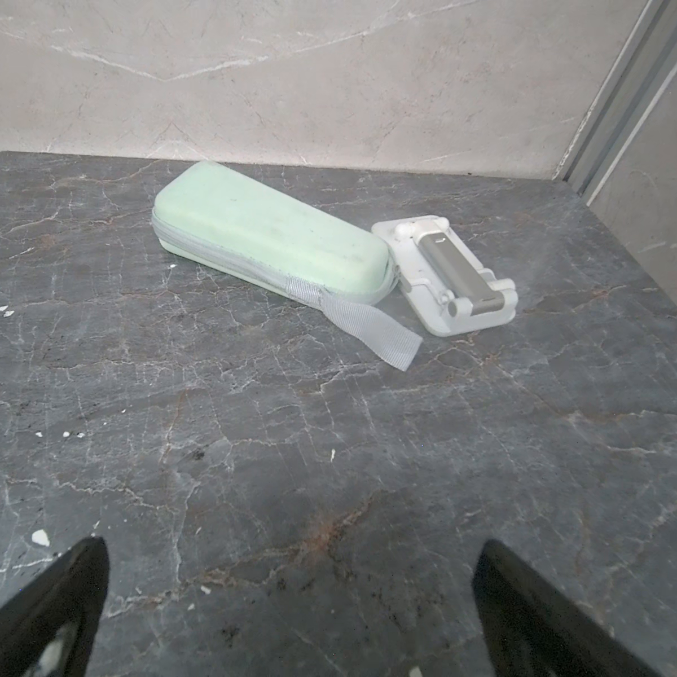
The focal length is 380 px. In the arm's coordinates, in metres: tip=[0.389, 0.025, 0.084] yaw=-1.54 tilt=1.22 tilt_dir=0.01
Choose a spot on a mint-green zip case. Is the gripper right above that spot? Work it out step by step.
Mint-green zip case: at (272, 246)
Where the gripper would land: (283, 613)
Error right in the picture ~ -0.012 m
Error up in the picture ~ 0.177 m
Picture right, in the arm's axes = (cos(yaw), sin(yaw)) = (cos(-1.54), sin(-1.54)) = (0.031, -1.000)
Picture up, in the arm's axes = (-sin(yaw), cos(yaw)) = (1.000, 0.031)
Move = error right * picture right + error up * picture up = -0.012 * (0.031, -1.000) + 0.177 * (1.000, 0.031) = (0.177, 0.017) m
New position = tip + move = (0.389, 0.025) + (0.177, 0.017) = (0.566, 0.042) m
Distance to move = sqrt(0.177**2 + 0.017**2) = 0.178 m
Lined up (within 0.02 m)? 0.178 >= 0.02, so no
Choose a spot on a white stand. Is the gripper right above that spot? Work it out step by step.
White stand: at (449, 275)
Where the gripper would land: (283, 613)
Error right in the picture ~ 0.106 m
Error up in the picture ~ 0.171 m
Picture right, in the arm's axes = (cos(yaw), sin(yaw)) = (cos(-1.54), sin(-1.54)) = (0.031, -1.000)
Picture up, in the arm's axes = (-sin(yaw), cos(yaw)) = (1.000, 0.031)
Move = error right * picture right + error up * picture up = 0.106 * (0.031, -1.000) + 0.171 * (1.000, 0.031) = (0.174, -0.101) m
New position = tip + move = (0.389, 0.025) + (0.174, -0.101) = (0.563, -0.076) m
Distance to move = sqrt(0.174**2 + (-0.101)**2) = 0.201 m
Lined up (within 0.02 m)? 0.201 >= 0.02, so no
